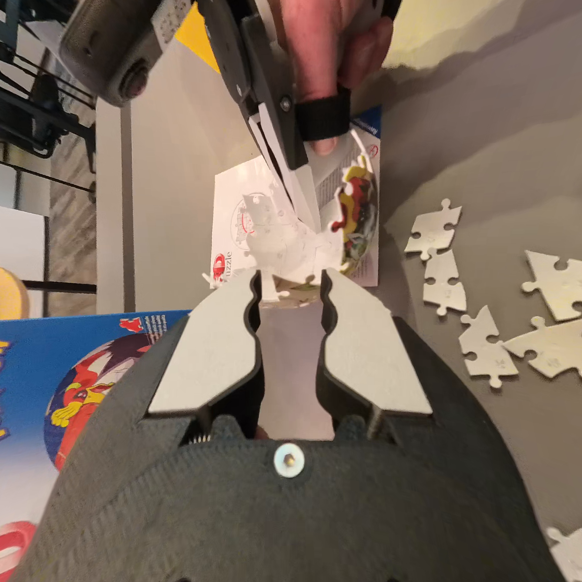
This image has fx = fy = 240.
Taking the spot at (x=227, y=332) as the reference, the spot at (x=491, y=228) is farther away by 6.7 centimetres.
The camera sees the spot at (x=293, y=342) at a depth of 23.2 centimetres.
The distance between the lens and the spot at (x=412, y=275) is 17.6 centimetres.
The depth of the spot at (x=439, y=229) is 16.7 centimetres.
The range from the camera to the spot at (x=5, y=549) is 14.7 centimetres.
